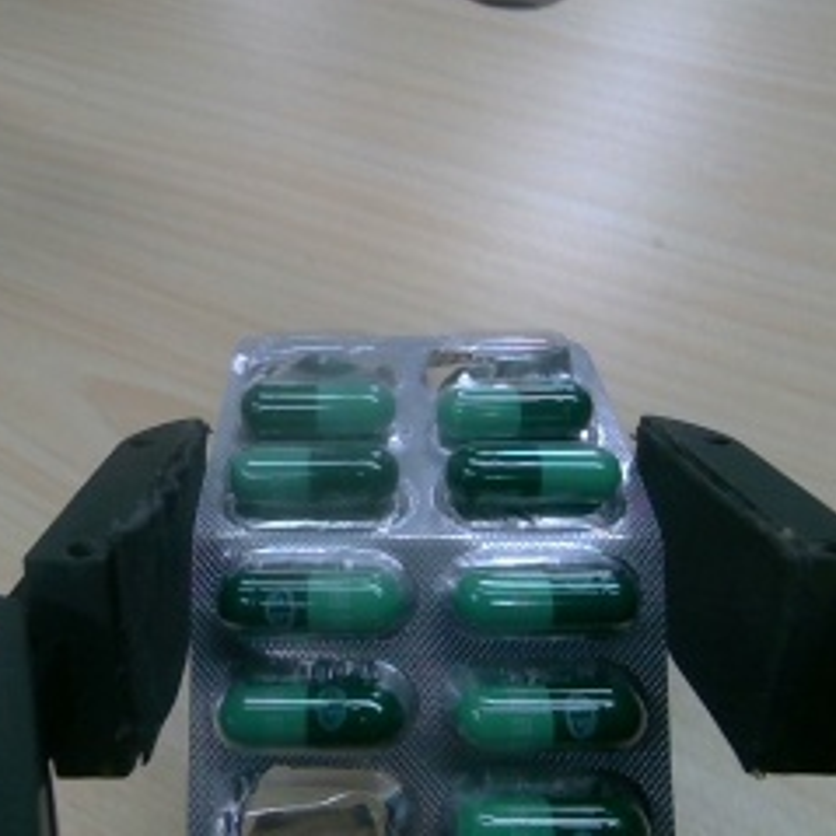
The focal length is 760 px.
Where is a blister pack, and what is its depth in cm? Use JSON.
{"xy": [428, 697], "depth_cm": 7.7}
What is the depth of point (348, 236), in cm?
22.7
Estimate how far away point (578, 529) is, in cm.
8.2
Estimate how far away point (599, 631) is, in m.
0.08
